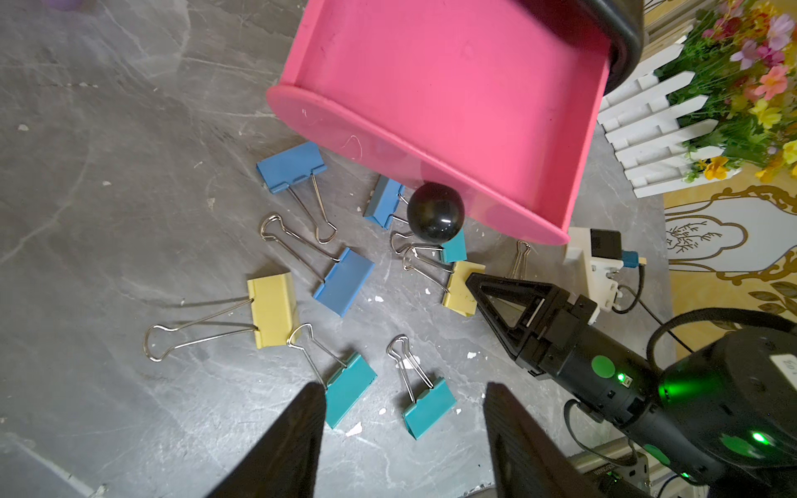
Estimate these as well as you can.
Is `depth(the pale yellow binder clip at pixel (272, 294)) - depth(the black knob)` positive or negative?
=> positive
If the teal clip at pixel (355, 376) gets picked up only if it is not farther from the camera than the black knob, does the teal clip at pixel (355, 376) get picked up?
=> no
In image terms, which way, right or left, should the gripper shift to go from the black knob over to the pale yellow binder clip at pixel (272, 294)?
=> left
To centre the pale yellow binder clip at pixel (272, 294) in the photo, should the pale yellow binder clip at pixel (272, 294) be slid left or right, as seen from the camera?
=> right
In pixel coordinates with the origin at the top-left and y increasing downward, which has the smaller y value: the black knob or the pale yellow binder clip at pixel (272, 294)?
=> the black knob
